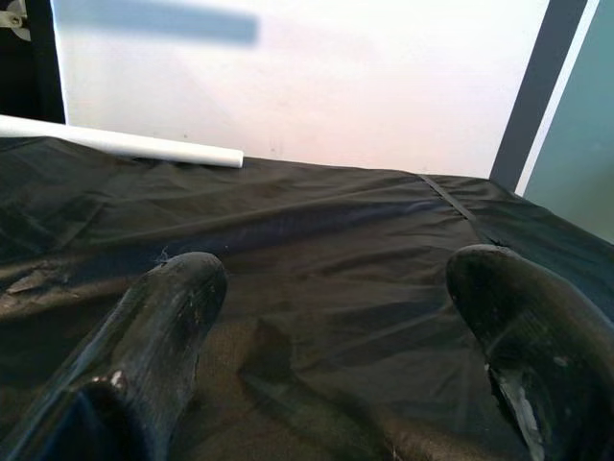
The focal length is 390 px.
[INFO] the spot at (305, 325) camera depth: 22.1 cm
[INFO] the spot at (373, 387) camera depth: 18.0 cm
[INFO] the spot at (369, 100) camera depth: 68.6 cm
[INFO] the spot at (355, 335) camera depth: 21.7 cm
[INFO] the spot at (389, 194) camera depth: 51.4 cm
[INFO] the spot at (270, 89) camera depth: 66.0 cm
